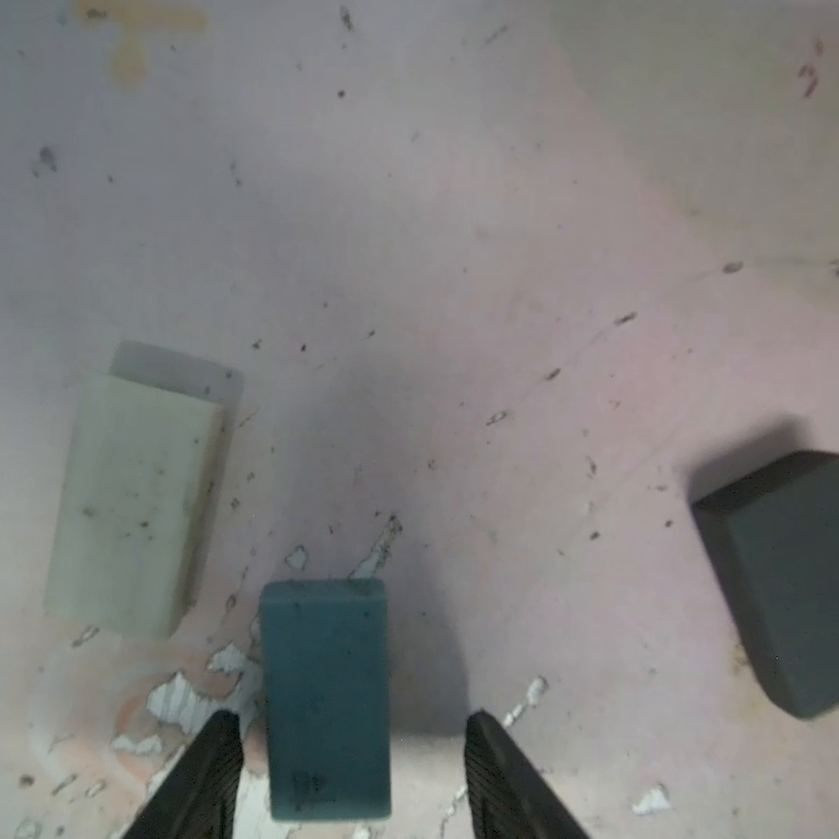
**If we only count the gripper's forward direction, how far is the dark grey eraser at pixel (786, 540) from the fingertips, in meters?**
0.010 m.

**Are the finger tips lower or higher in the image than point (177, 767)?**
Higher.

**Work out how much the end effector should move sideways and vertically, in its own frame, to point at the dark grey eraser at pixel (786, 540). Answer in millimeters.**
82 mm right; 31 mm up.

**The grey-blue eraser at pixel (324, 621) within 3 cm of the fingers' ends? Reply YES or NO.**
YES.

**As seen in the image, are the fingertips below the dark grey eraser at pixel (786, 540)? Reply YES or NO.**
YES.

